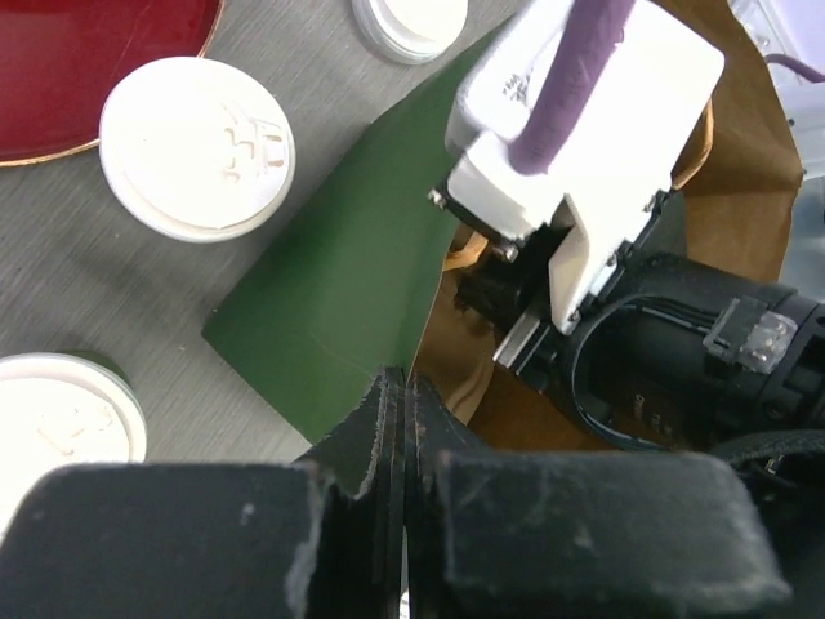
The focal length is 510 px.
Operator: Which way is the round red plate near (67, 50) from the fingertips, left or right, and how far?
Robot: Roughly 206 mm left for the round red plate near (67, 50).
Operator: Estimate how much forward motion is left before the fingertips draw even with the round red plate near (67, 50).
Robot: 238 mm or so.
